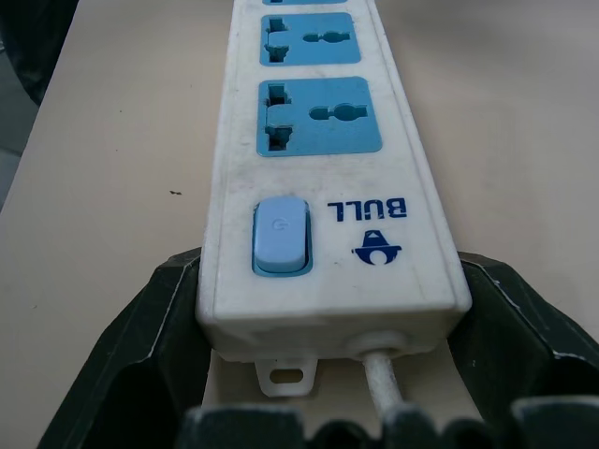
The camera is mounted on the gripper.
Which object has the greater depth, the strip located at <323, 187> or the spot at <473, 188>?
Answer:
The spot at <473, 188>.
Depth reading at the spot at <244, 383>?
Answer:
9.3 centimetres.
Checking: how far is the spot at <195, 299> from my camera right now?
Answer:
7.3 centimetres.
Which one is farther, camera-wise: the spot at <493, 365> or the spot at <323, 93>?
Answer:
The spot at <323, 93>.
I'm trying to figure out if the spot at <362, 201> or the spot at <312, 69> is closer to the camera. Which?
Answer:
The spot at <362, 201>.
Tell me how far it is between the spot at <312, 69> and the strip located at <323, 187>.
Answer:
4.5 centimetres.
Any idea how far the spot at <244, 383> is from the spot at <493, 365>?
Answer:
5.8 centimetres.
